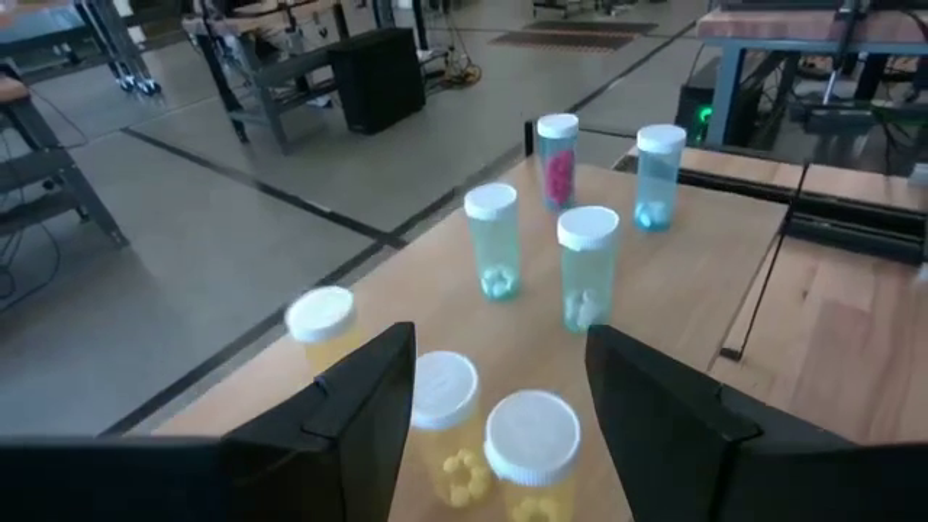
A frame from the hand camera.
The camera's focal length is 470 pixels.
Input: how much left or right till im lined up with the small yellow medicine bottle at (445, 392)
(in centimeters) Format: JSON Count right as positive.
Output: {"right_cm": -1.7}
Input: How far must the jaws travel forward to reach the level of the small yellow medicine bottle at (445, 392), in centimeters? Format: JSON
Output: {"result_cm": 2.7}
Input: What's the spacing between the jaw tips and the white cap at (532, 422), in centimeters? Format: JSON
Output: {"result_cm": 3.5}
